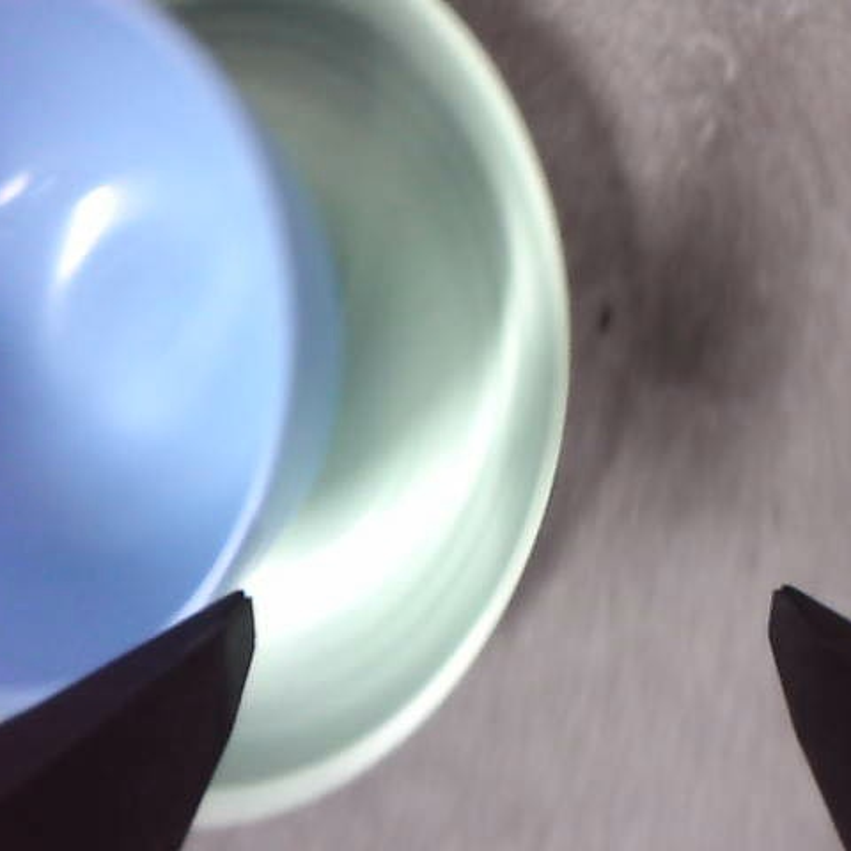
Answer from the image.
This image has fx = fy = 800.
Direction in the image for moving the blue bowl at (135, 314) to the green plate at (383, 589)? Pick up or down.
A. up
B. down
B
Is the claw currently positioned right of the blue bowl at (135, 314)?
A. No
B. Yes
B
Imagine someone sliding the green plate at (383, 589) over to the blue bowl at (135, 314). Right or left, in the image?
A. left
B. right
A
